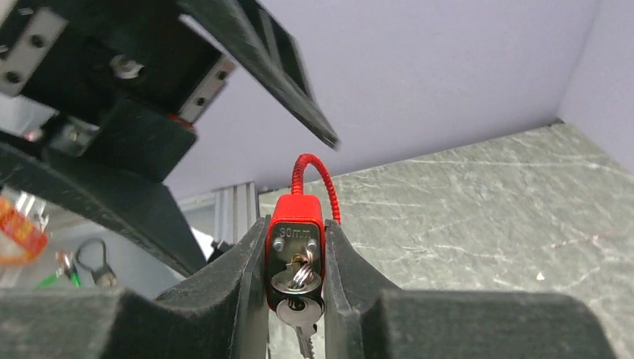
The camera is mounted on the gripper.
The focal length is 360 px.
what depth is the spot at (350, 1) at
Answer in mm.
=> 586 millimetres
How much distance separates the camera from the spot at (622, 244)? Answer in mm.
=> 578 millimetres
Which has the lower depth value, the spot at (29, 71) or the spot at (535, 154)?
=> the spot at (29, 71)
Which has the larger distance to the camera, the spot at (85, 234) or the spot at (546, 231)?
=> the spot at (85, 234)
What's the distance from my viewpoint to the spot at (522, 193)? Answer in mm.
=> 681 millimetres
Taking depth into account, what's the distance between the spot at (350, 1) and the spot at (29, 71)? Answer in mm.
=> 527 millimetres
